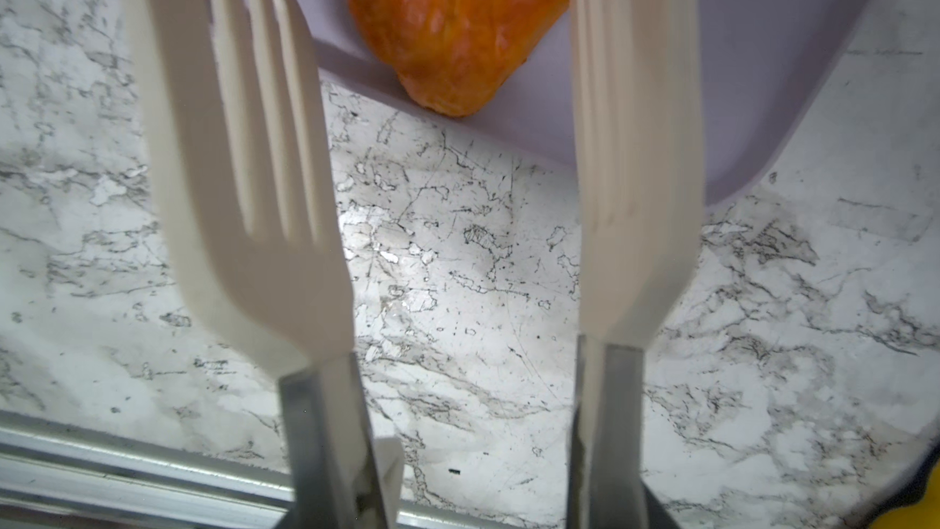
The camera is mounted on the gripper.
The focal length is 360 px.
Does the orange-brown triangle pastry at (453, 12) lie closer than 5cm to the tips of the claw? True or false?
false
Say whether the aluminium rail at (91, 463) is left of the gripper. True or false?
true
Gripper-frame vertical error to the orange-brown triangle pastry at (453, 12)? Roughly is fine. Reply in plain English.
The up/down move of the end effector in its own frame that lines it up with the orange-brown triangle pastry at (453, 12) is 10cm up.
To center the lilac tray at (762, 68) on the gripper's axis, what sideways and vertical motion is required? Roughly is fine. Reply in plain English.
The in-plane displacement from the gripper axis to the lilac tray at (762, 68) amounts to 10cm to the right and 8cm up.
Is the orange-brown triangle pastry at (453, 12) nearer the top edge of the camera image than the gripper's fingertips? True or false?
True.
